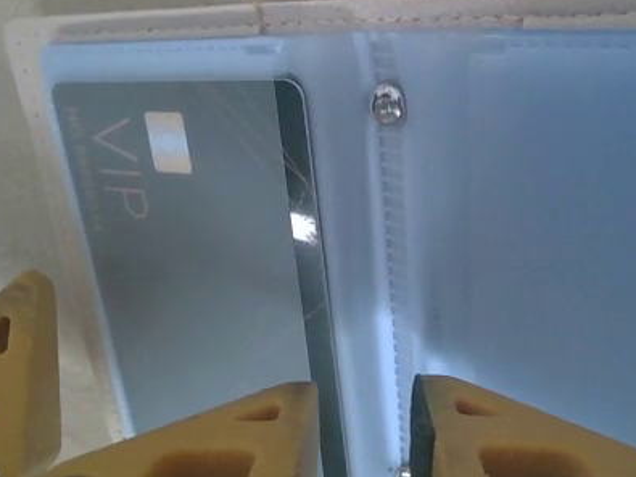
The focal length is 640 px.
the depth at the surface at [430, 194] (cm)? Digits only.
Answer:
9.8
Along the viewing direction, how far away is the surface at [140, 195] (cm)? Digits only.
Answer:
12.1
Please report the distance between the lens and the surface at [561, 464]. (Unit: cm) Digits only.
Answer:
7.2
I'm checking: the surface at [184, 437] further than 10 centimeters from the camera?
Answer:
no
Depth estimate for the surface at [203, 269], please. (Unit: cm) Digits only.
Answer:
12.1
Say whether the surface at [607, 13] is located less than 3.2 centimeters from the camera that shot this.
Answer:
no
